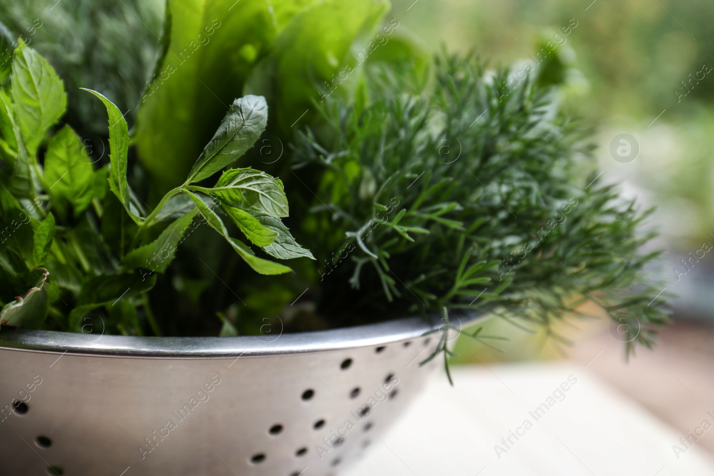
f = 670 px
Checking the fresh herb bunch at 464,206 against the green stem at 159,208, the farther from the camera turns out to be the fresh herb bunch.
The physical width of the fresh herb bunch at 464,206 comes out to 144mm.
